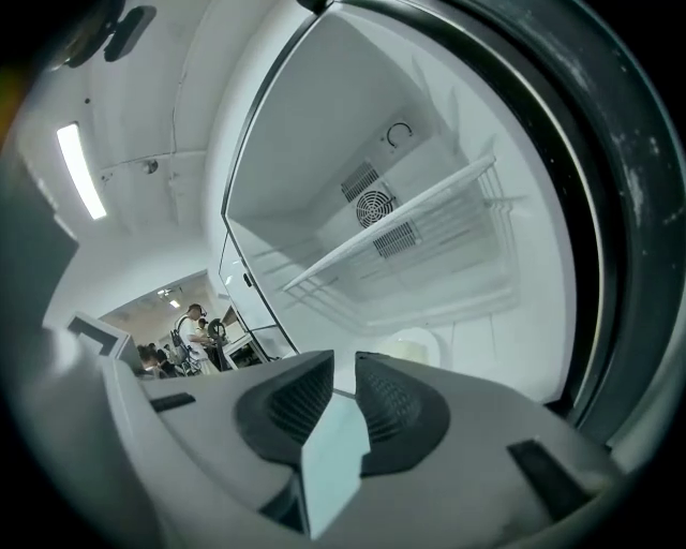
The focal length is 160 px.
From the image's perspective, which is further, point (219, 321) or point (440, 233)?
point (219, 321)

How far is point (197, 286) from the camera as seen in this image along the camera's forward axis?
2862 millimetres

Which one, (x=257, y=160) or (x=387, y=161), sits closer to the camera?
(x=257, y=160)

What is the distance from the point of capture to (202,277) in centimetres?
260.4

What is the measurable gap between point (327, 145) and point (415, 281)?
0.284 m

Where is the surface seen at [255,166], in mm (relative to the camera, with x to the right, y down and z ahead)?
(-134, -158, 201)

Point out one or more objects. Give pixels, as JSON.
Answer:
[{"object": "plate", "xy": [413, 346]}]

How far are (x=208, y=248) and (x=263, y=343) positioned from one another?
6.693ft

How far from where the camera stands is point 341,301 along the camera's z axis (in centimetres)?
36.1

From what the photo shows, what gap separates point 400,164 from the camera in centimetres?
23.0

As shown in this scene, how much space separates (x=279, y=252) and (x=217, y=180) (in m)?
1.869

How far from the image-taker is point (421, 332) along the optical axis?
0.235 meters

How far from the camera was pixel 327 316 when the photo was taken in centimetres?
32.5

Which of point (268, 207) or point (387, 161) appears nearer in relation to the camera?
point (387, 161)

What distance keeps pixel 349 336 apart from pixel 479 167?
13.71 inches

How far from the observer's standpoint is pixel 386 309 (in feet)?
1.153

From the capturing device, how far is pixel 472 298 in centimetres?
23.1

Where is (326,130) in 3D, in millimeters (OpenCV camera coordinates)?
(-27, -208, 192)
